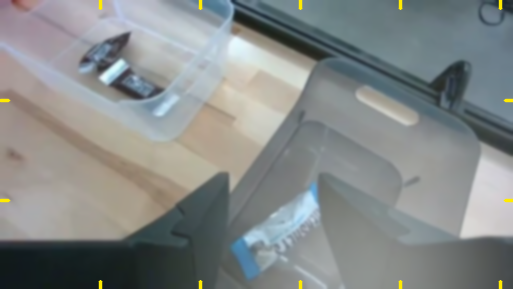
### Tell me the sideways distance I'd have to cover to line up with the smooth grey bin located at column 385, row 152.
Looks like 119 millimetres right.

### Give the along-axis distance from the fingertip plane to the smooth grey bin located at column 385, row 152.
The smooth grey bin located at column 385, row 152: 145 millimetres.

